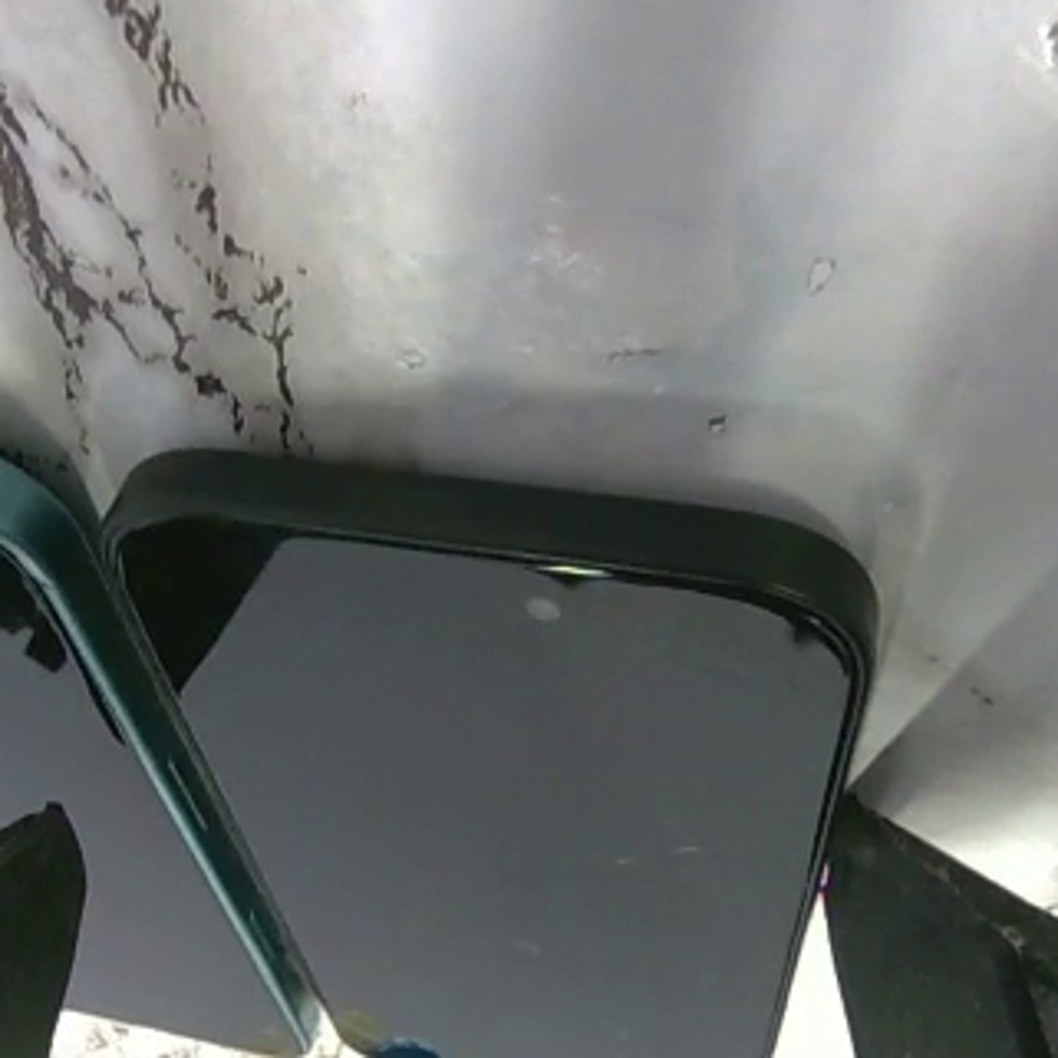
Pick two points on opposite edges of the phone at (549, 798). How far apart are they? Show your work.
True size ~ 6.9 cm
Opposite edges: (205, 755), (826, 833)
Size in pixels = sqrt((826 - 205)**2 + (833 - 755)**2) = 626 px
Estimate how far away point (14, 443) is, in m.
0.126
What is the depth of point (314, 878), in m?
0.169
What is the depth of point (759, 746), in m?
0.122
